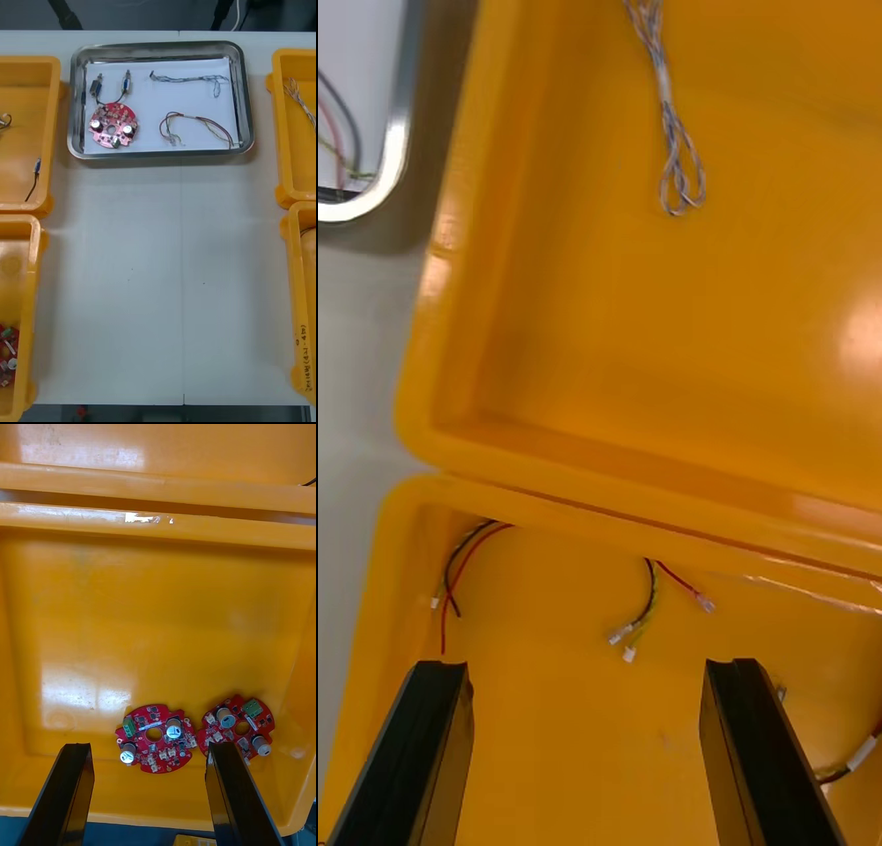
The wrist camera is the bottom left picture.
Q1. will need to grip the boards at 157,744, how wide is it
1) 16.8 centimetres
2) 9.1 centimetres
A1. 2

